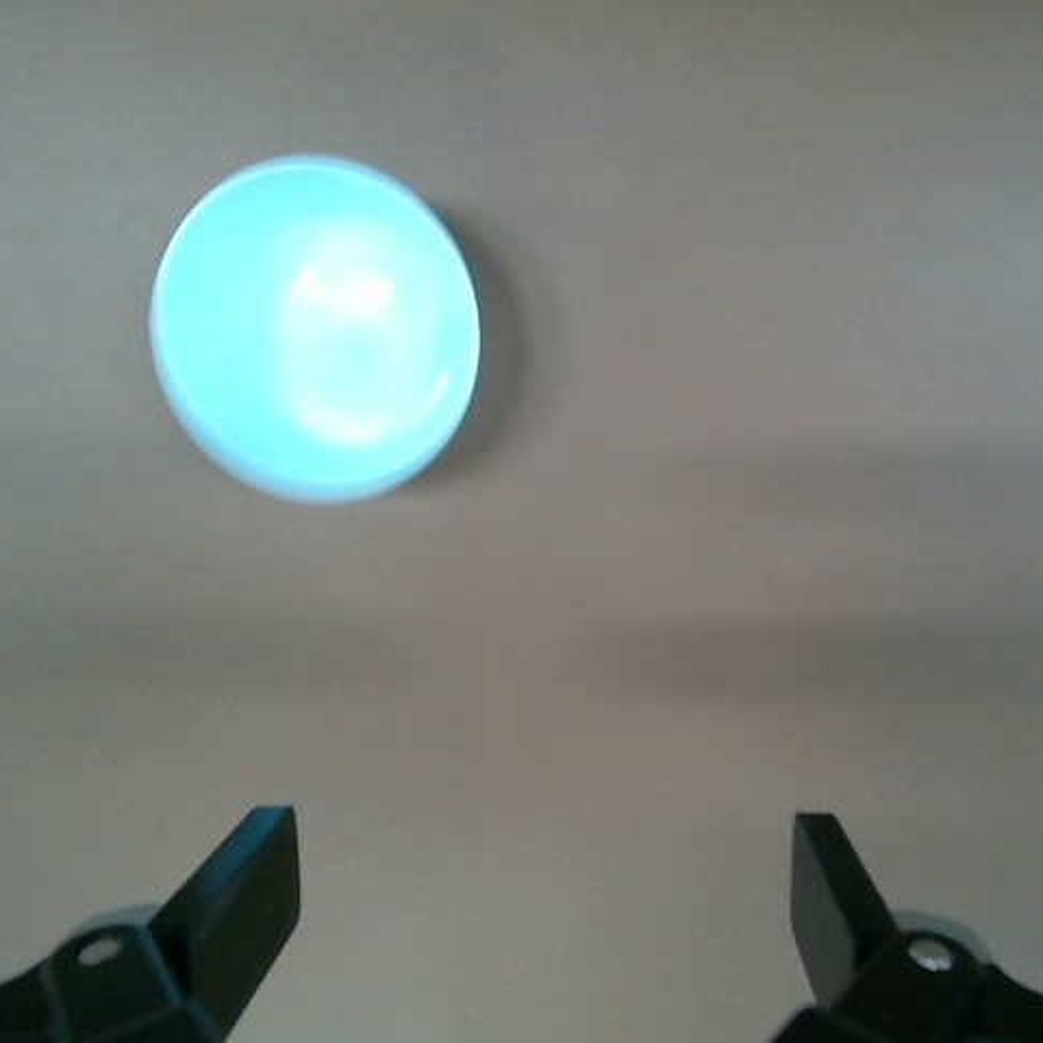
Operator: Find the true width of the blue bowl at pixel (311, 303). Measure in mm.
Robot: 118 mm
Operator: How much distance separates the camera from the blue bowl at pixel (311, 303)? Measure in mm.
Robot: 341 mm
